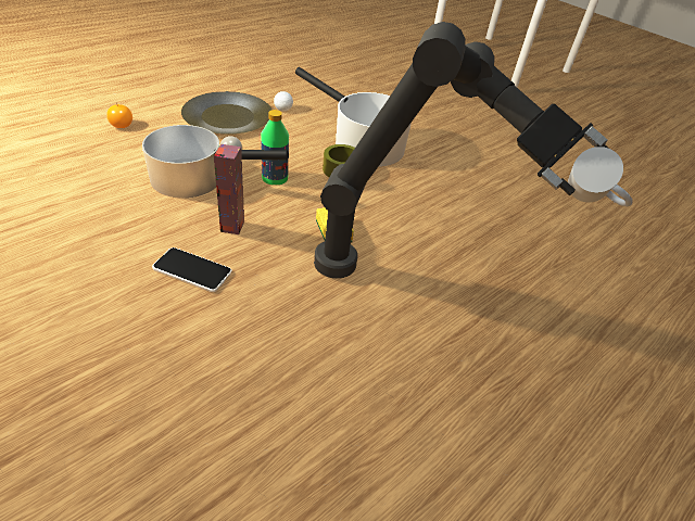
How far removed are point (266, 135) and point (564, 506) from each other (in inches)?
36.27

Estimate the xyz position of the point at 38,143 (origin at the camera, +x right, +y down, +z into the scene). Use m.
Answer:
(-0.774, -0.292, 1.276)

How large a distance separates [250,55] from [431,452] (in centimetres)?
152.1

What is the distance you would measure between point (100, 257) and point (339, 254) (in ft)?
1.554

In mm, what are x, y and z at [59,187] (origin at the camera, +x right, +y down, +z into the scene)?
(-656, -167, 1159)

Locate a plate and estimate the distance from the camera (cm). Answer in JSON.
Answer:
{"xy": [226, 112], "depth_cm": 148.2}

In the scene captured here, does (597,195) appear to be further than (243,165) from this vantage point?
No

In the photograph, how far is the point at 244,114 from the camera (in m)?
1.484

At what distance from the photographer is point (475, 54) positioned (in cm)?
79.4

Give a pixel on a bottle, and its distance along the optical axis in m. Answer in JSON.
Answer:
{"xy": [275, 141], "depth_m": 1.167}

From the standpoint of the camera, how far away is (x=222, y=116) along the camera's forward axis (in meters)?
1.461

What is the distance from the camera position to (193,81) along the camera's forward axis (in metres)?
1.612

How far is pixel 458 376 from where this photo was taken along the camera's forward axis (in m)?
0.890

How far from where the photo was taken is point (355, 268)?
3.458 feet

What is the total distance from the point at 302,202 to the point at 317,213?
88 millimetres

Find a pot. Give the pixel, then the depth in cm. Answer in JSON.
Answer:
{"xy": [185, 150], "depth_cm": 127.1}

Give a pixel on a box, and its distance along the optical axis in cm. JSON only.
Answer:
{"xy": [229, 188], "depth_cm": 102.0}

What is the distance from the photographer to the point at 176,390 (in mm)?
814

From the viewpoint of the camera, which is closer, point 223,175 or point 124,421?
point 124,421

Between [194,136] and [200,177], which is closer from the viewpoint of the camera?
[200,177]

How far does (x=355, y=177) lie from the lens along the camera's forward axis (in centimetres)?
88.0
